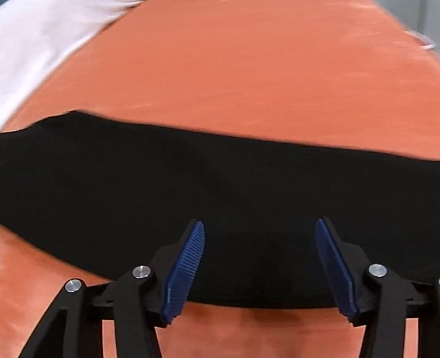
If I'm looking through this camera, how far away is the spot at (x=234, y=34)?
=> 0.560 m
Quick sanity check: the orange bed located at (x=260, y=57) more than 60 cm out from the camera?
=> No
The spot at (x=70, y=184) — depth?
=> 0.298 m
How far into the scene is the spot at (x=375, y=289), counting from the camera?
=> 0.066 m
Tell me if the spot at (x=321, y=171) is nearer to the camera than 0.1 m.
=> No
